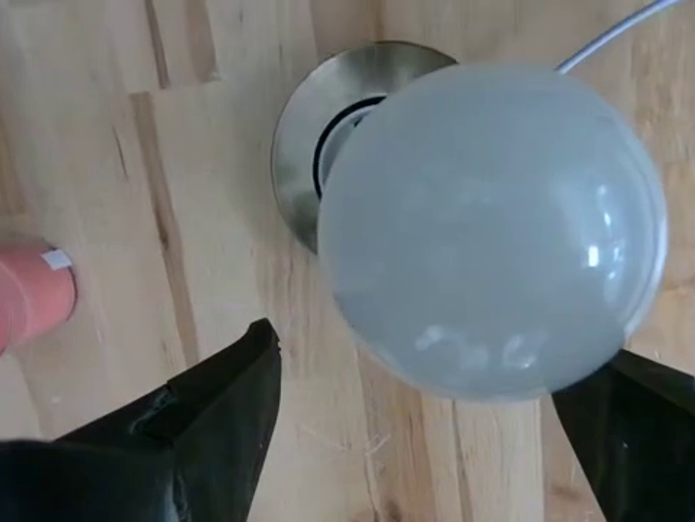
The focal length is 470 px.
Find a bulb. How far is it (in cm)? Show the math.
Pixel: (494, 216)
Edges: (319, 232), (666, 232)
Span in pixels = 666 - 319 = 347 px
Real span ≈ 5.8 cm
Depth = focal length · real span / span in pixels = 470 · 5.8 / 347 = 7.9 cm
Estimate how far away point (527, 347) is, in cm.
7.5
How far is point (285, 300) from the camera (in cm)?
22.7
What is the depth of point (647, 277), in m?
0.077
